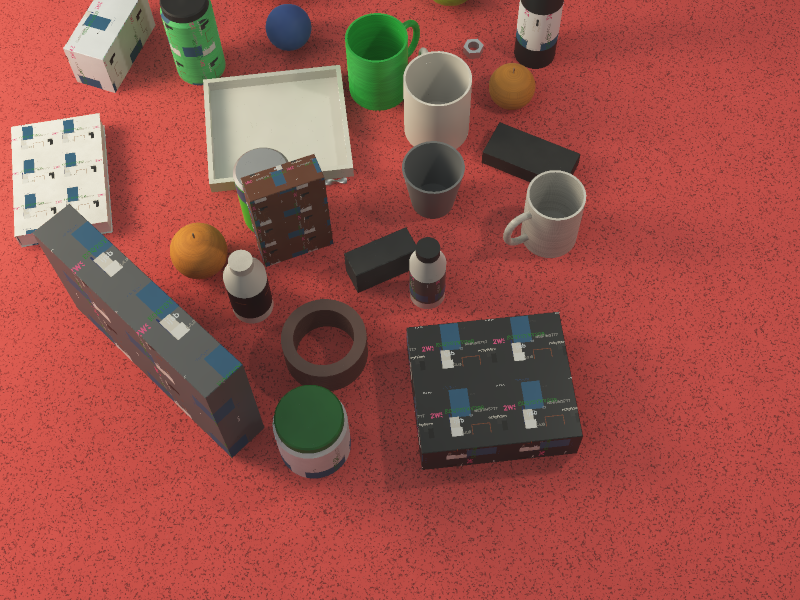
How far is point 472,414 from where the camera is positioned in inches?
52.68

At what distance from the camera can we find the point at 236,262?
1.369 metres

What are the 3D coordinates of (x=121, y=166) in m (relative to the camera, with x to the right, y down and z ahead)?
(-0.389, -0.186, 1.579)

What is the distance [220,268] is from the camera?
1.472 metres

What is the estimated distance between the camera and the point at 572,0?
1.703 m

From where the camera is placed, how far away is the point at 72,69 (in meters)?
1.621

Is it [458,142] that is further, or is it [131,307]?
[458,142]

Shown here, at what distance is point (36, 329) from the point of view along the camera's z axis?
1.465 meters

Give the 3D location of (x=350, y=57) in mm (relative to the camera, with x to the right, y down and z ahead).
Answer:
(-67, -330, 1540)

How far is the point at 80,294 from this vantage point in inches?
53.77

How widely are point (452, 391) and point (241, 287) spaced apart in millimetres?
288

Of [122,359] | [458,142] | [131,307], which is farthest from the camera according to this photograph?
[458,142]

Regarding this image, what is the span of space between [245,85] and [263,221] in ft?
1.036

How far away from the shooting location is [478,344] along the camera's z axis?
1379mm

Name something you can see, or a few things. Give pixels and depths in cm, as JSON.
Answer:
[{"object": "box", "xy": [108, 41], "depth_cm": 158.4}, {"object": "jar", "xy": [312, 431], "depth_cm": 129.1}]

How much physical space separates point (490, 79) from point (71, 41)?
0.590 m

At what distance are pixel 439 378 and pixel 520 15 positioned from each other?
548 millimetres

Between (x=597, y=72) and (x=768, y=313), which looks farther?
(x=597, y=72)
